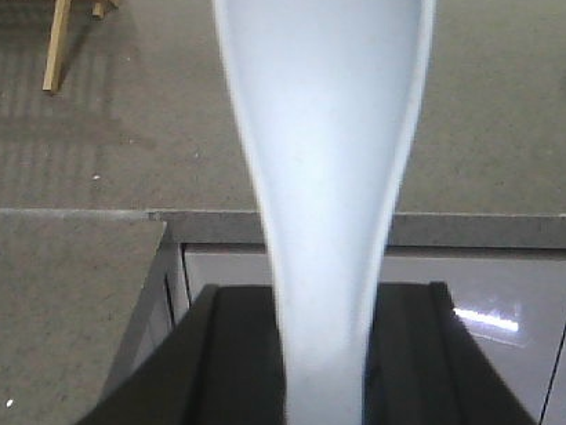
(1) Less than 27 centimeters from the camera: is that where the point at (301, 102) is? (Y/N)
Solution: Y
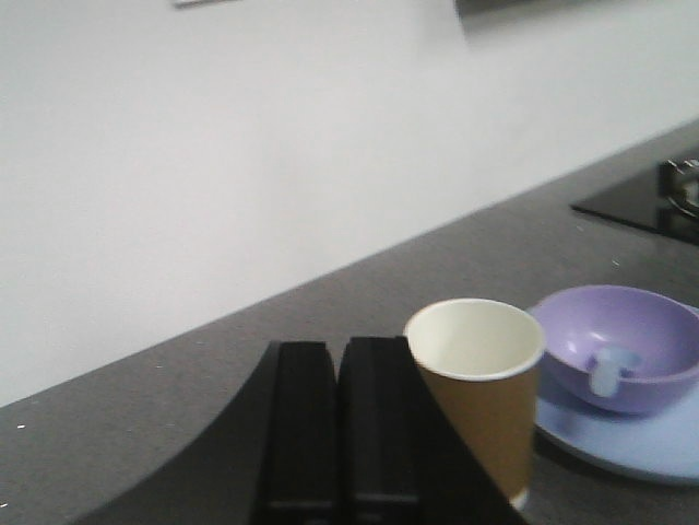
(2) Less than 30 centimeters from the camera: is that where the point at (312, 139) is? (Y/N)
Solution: N
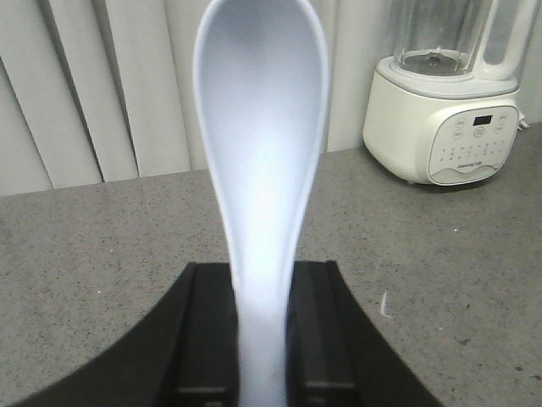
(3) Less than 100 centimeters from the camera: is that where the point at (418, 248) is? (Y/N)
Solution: Y
